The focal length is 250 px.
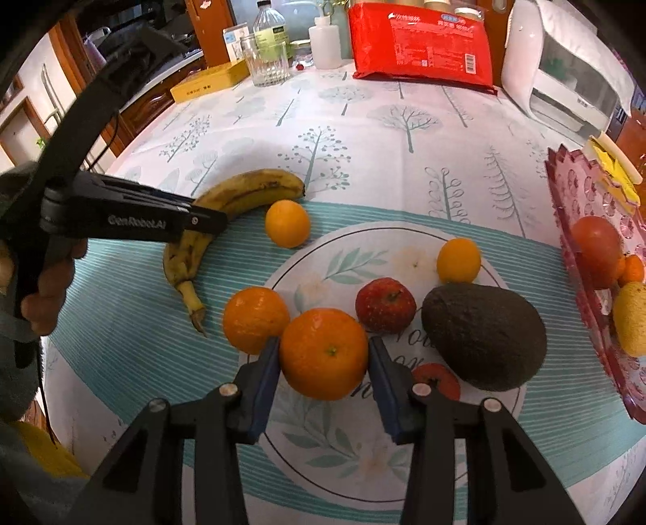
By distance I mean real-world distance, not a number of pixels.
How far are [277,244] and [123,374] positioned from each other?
0.589 feet

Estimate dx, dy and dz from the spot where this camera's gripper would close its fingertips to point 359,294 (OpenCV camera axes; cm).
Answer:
(2.0, -2.7, 1.4)

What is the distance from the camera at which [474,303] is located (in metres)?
0.108

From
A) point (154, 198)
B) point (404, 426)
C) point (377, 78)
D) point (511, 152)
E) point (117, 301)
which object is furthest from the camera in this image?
point (377, 78)

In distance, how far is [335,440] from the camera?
12.3 centimetres

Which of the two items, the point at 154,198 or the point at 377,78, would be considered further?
the point at 377,78

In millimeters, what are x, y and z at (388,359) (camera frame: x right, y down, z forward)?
(27, 34, 96)

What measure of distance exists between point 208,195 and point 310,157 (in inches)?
4.35

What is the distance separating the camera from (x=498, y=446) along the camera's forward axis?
0.148ft

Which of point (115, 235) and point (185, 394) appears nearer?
point (115, 235)

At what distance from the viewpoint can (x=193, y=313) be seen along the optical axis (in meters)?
0.158

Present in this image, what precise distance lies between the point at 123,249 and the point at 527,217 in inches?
17.03

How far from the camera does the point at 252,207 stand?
195 mm

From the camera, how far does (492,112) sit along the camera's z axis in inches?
10.64

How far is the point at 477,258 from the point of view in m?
0.137

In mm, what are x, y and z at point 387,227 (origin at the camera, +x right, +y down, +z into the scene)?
(49, -39, 184)

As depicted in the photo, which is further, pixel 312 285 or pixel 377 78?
pixel 377 78

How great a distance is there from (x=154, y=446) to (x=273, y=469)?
0.102 metres

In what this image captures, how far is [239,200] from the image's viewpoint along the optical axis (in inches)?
7.22

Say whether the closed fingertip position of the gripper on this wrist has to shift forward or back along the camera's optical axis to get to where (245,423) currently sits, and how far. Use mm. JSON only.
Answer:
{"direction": "back", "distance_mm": 65}

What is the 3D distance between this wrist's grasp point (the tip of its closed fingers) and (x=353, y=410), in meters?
0.045

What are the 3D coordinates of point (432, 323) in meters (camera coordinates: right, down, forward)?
(0.060, 0.025, 0.125)

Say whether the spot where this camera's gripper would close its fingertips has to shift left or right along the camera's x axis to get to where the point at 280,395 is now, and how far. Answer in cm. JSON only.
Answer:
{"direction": "left", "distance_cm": 2.8}

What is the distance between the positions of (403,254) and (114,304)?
10.74 inches

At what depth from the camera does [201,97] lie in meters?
0.399

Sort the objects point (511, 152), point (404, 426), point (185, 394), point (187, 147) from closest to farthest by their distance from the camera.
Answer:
point (404, 426) → point (185, 394) → point (511, 152) → point (187, 147)

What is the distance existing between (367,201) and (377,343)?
12.9cm
